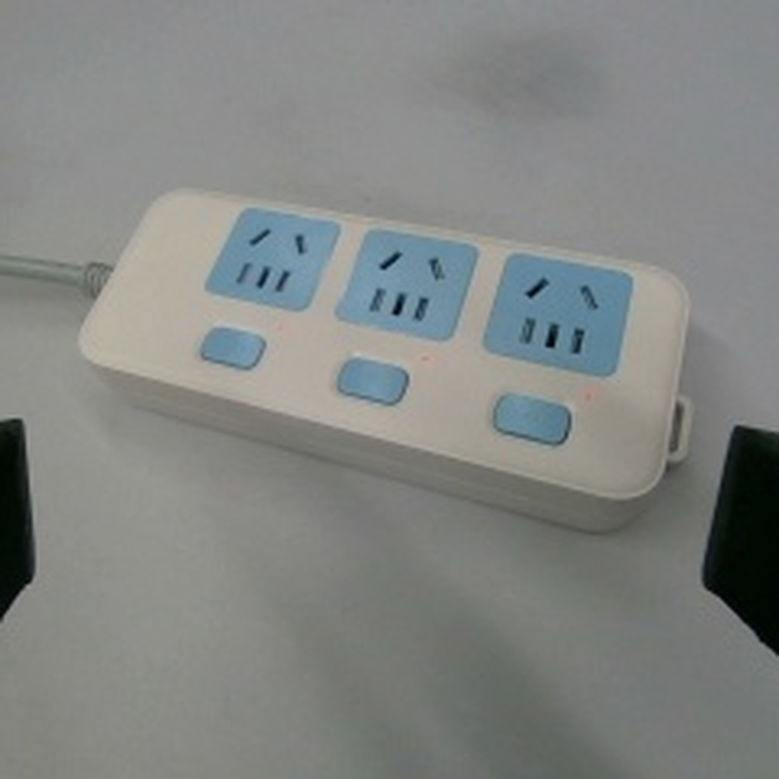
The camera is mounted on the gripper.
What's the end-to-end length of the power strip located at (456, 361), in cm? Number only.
17.5
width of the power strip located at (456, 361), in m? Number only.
0.073
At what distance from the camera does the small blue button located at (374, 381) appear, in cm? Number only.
18.9
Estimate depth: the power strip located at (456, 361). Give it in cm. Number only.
18.7
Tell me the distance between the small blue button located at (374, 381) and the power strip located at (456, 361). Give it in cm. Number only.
2.2
